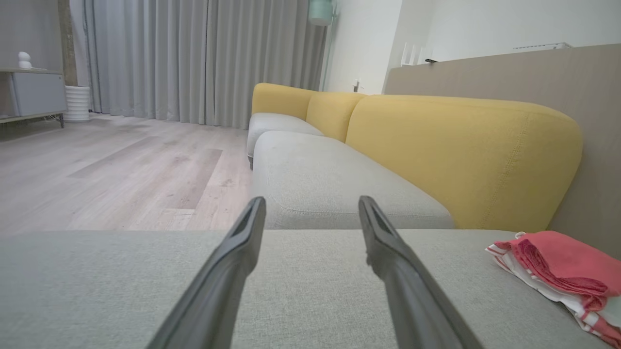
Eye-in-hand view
(1) Depth estimate for the yellow upholstered backrest near [461, 154], please.
Solution: 0.73 m from the camera.
(2) As seen in the photo, which lies farther from the camera: the surface at [74, 293] or the surface at [521, 225]?
Solution: The surface at [521, 225] is farther.
